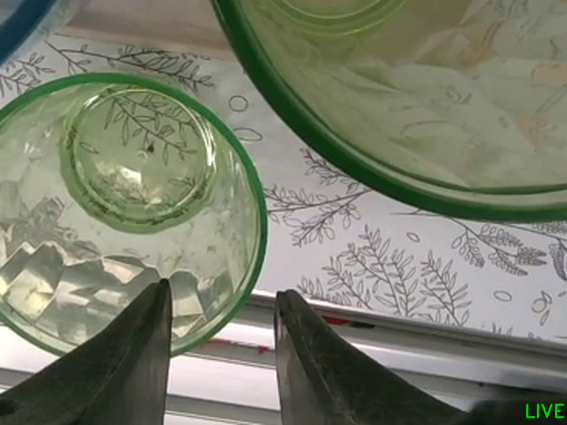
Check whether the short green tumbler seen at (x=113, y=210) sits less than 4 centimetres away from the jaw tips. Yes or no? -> no
